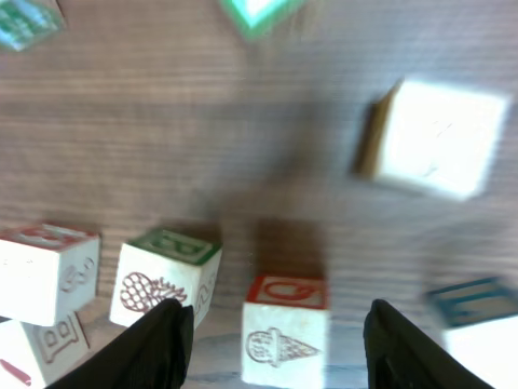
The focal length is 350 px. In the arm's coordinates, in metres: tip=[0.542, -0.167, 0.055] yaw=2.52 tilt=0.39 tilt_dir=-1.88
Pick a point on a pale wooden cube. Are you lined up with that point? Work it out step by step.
Pale wooden cube: at (42, 255)
Where the gripper would land: (282, 263)
Gap right in the picture: about -0.091 m
Gap up in the picture: about 0.006 m
Picture right, in the arm's axes = (cos(yaw), sin(yaw)) = (cos(2.52), sin(2.52)) = (-0.813, 0.582)
Picture up, in the arm's axes = (-sin(yaw), cos(yaw)) = (-0.582, -0.813)
Move = gap right * picture right + gap up * picture up = -0.091 * (-0.813, 0.582) + 0.006 * (-0.582, -0.813) = (0.070, -0.058) m
Goal = tip + move = (0.542, -0.167) + (0.070, -0.058) = (0.612, -0.225) m
Distance to move = sqrt(0.070^2 + (-0.058)^2) = 0.091 m
Lined up (within 0.02 m)? 0.091 >= 0.02, so no
